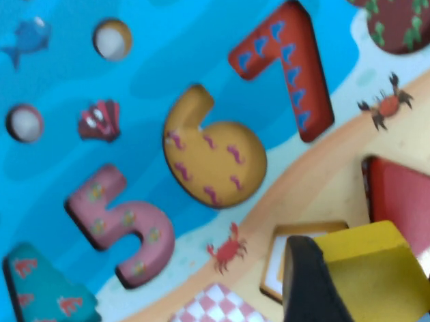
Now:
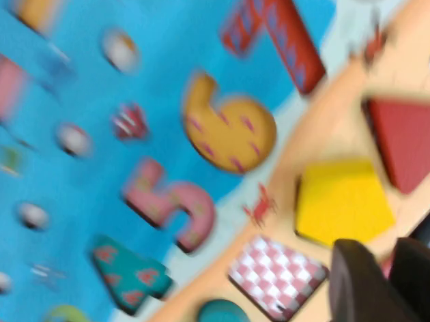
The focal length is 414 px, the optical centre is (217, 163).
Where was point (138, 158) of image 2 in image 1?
[98, 163]
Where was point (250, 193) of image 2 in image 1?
[219, 232]
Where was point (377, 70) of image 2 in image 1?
[387, 133]
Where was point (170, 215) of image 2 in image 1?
[118, 238]
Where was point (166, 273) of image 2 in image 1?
[94, 306]
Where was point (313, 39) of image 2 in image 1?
[327, 82]
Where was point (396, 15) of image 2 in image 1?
[419, 80]
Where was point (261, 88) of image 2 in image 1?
[260, 119]
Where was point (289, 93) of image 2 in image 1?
[289, 134]
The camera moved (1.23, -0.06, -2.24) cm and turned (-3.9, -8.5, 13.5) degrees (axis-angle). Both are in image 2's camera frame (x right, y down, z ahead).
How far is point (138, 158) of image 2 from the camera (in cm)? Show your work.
In image 1: (98, 163)
Lens distortion: small
Corrected for the turn = (98, 163) rotated by (3.9, 8.5, -13.5) degrees = (162, 155)
Parallax in x = 162 − 138 = 24 px
Pixels from centre = 162 − 217 = -55 px
Depth = (focal length × move right − pixels from centre × move ahead) / parallax = (414 × 1.23 − (-55) × (-2.24)) / 24 = (509.22 − 123.2) / 24 = 386.02 / 24 = 16.1 cm
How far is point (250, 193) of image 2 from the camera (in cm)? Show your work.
In image 1: (219, 232)
Lens distortion: small
Corrected for the turn = (219, 232) rotated by (3.9, 8.5, -13.5) degrees = (293, 195)
Parallax in x = 293 − 250 = 43 px
Pixels from centre = 293 − 217 = 76 px
Depth = (focal length × move right − pixels from centre × move ahead) / parallax = (414 × 1.23 − 76 × (-2.24)) / 43 = (509.22 − (-170.24)) / 43 = 679.46 / 43 = 15.8 cm
